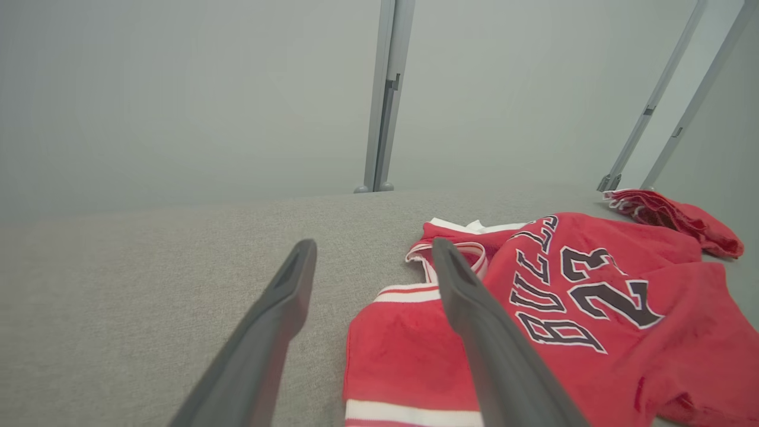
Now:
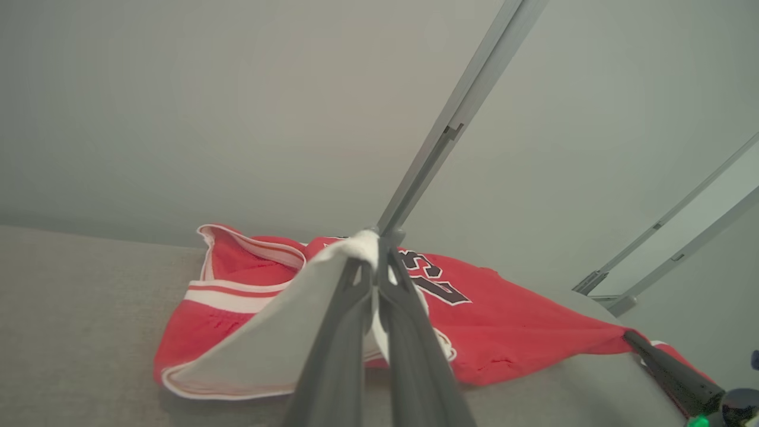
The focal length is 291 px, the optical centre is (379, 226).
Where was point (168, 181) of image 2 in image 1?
[209, 192]
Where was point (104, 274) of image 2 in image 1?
[174, 213]
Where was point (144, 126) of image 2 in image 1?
[182, 154]
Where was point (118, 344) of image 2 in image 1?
[187, 235]
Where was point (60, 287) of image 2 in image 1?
[150, 221]
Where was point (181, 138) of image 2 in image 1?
[208, 155]
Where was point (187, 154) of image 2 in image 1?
[216, 167]
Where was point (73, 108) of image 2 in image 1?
[135, 154]
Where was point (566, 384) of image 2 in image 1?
hidden
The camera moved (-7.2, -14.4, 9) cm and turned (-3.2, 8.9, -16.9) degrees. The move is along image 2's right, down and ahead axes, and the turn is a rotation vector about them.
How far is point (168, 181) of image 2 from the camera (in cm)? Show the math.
Same point in image 1: (209, 192)
Lens distortion: small
Corrected for the turn = (209, 192) rotated by (3.2, -8.9, 16.9) degrees = (162, 110)
Shift in y = 110 - 181 = -71 px
Pixels from centre = 110 - 226 = -116 px
Depth = (focal length × move down - pixels from centre × move ahead) / shift = (291 × (-14.4) - (-116) × 9) / (-71) = (-4190.4 - (-1044)) / (-71) = -3146.4 / (-71) = 44.3 cm
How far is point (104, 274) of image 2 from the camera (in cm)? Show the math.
Same point in image 1: (174, 213)
Lens distortion: too large to triangulate
Depth by eye ≈ 20.3 cm
